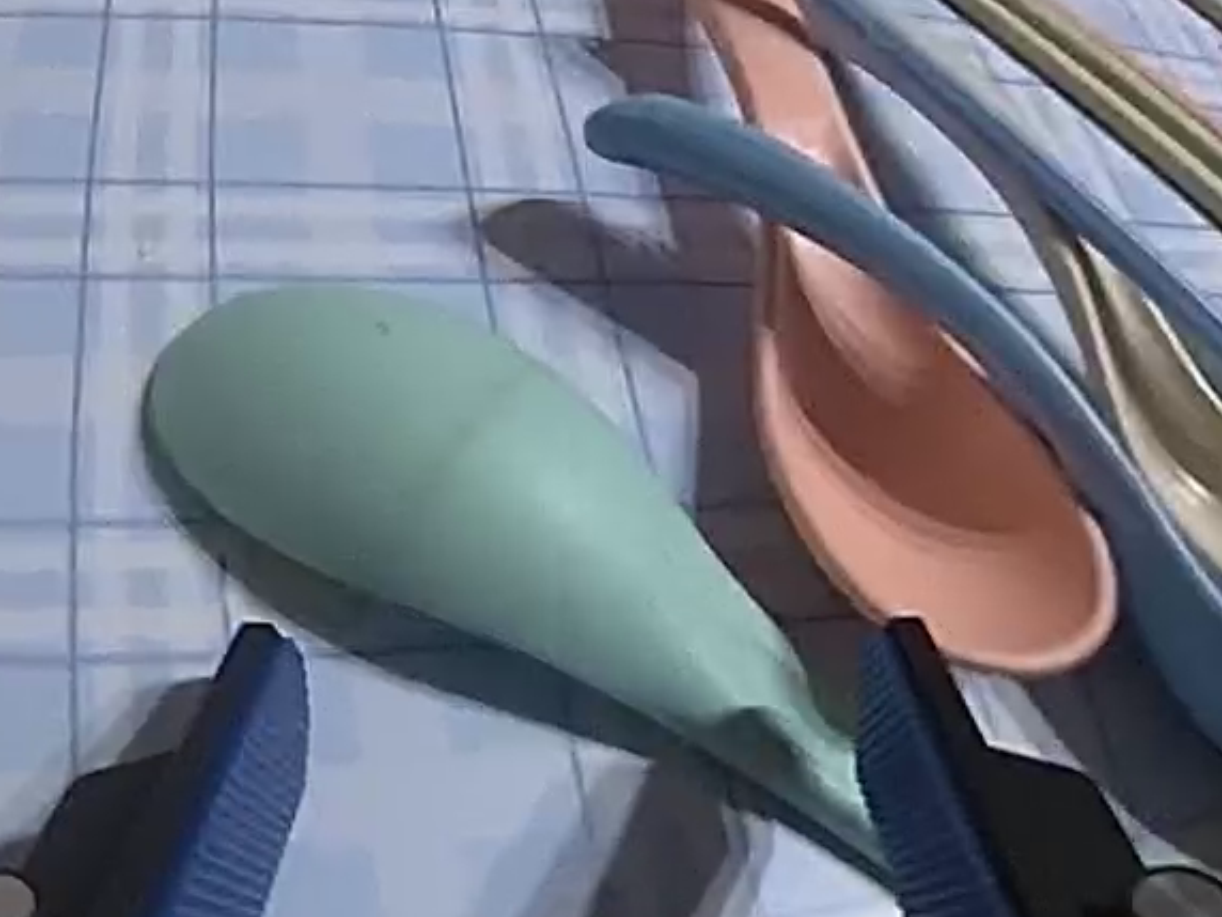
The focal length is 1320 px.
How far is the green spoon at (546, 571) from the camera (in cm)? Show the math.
Actual size ≈ 2.5 cm
Edge pixels: (506, 647), (621, 435)
Size in the image = √((621 − 506)² + (647 − 435)²) = 241 px
Distance = focal length × actual size ÷ size in the image = 1320 × 2.5 ÷ 241 = 13.7 cm
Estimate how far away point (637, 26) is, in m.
0.21
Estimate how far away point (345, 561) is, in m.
0.13
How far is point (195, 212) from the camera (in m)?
0.16
